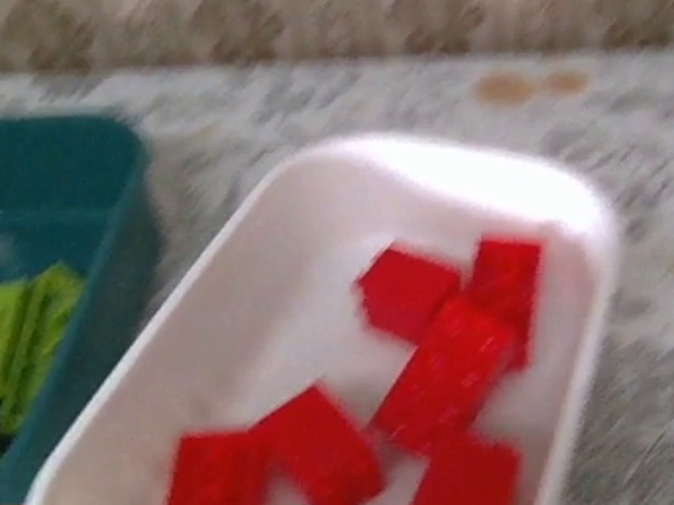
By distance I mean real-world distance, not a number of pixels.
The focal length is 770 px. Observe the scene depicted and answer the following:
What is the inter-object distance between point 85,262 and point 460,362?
22.7 cm

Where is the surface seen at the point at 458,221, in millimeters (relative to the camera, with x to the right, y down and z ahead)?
(61, -16, 378)

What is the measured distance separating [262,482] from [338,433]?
1.51 inches

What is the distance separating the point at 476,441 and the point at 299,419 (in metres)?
0.07

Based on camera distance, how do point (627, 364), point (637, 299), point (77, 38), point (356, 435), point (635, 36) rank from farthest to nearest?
point (77, 38) > point (635, 36) > point (637, 299) > point (627, 364) > point (356, 435)

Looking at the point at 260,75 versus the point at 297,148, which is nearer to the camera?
the point at 297,148

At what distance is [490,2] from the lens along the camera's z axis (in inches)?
20.39

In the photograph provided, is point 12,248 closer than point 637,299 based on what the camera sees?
No

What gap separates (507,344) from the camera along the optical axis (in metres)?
0.30

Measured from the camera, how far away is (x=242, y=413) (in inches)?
13.46

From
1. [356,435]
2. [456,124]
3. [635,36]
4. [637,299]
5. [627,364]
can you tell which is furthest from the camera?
[635,36]

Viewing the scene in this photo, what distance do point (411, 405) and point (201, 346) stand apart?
9.1 centimetres

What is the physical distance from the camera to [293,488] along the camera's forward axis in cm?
31.1

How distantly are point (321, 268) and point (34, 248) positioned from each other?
16.7cm

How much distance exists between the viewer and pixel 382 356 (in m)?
0.35

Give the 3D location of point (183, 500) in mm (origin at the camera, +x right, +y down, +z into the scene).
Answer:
(-56, 92, 293)

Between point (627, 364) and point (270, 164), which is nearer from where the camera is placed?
point (627, 364)

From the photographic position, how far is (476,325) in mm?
307

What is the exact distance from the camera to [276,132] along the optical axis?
1.630 feet

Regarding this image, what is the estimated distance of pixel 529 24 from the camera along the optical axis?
1.724ft

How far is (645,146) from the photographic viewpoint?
0.44 m

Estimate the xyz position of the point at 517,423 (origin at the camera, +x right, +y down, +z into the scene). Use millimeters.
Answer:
(76, 72, 316)

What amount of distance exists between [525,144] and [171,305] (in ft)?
0.80
